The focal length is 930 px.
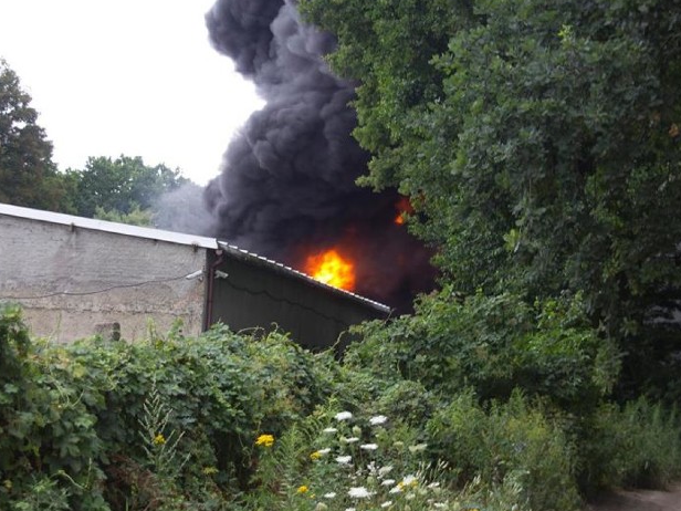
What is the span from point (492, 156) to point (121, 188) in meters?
54.4

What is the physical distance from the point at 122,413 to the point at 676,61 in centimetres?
810

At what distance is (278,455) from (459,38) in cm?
833

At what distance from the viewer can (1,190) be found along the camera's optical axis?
130 feet

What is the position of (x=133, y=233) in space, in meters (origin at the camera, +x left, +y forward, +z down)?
(3.75, 16.84, -0.39)

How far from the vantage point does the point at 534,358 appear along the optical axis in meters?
12.1

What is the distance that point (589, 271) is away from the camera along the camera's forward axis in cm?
1239

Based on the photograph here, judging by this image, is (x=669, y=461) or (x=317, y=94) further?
(x=317, y=94)

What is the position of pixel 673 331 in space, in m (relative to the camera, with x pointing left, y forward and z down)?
(-9.52, 26.24, 2.16)

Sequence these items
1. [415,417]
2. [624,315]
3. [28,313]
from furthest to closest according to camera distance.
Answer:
[28,313] > [624,315] > [415,417]

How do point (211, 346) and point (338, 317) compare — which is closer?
point (211, 346)

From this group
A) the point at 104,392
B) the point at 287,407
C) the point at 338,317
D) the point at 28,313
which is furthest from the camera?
the point at 338,317

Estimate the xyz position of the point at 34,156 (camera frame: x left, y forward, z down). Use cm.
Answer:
(1365, 4175, -442)

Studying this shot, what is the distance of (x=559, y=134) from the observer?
10.9 meters

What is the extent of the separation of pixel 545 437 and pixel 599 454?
259cm

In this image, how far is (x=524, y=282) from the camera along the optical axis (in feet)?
49.3

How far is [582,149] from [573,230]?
1.20m

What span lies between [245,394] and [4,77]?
38.2 meters

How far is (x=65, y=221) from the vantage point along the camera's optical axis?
1697 cm

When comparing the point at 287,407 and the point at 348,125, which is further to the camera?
the point at 348,125

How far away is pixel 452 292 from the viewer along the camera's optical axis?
13609 millimetres

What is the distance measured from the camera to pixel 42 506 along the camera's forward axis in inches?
182

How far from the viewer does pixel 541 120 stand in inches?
428
